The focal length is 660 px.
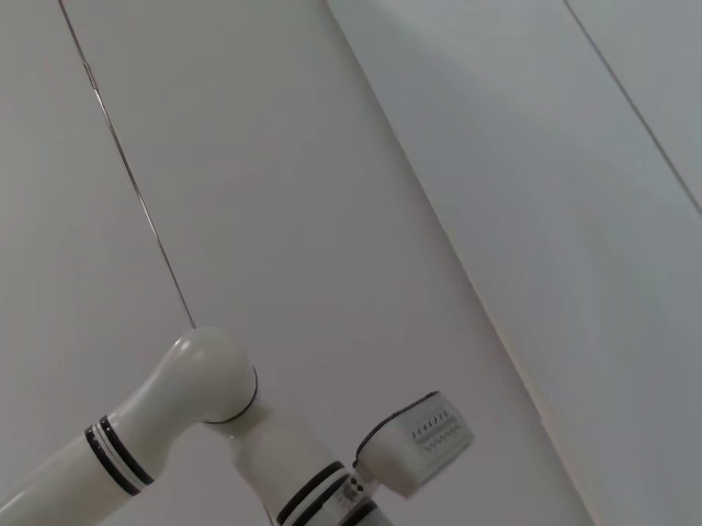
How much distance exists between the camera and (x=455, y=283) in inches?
38.43

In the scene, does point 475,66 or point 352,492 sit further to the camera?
point 475,66

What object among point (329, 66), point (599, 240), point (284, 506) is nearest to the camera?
point (284, 506)

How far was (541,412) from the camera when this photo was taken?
3.065ft

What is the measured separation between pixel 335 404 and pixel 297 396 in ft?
0.168

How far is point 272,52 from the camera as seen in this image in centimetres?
101.0

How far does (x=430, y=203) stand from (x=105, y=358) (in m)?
0.501

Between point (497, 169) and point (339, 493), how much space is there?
0.522 meters

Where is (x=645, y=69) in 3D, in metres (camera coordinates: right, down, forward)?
(0.264, -0.180, 0.618)

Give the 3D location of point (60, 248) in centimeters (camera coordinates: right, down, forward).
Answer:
(-38.0, -2.1, 85.7)

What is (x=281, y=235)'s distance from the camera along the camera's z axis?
934 mm

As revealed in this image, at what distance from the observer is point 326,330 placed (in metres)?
0.910

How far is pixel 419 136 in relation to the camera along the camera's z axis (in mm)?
969

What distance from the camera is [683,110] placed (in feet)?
1.972

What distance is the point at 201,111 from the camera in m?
0.956

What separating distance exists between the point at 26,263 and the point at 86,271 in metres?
0.070

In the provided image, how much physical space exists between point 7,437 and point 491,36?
732 mm

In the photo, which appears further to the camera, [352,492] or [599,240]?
[599,240]

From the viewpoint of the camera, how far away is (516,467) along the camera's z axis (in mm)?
915

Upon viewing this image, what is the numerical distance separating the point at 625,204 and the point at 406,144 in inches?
15.06

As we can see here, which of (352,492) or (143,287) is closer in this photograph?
(352,492)

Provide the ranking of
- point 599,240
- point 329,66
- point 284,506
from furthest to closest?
point 329,66 > point 599,240 > point 284,506

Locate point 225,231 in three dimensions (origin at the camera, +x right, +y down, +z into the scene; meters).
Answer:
(-0.183, -0.046, 0.916)
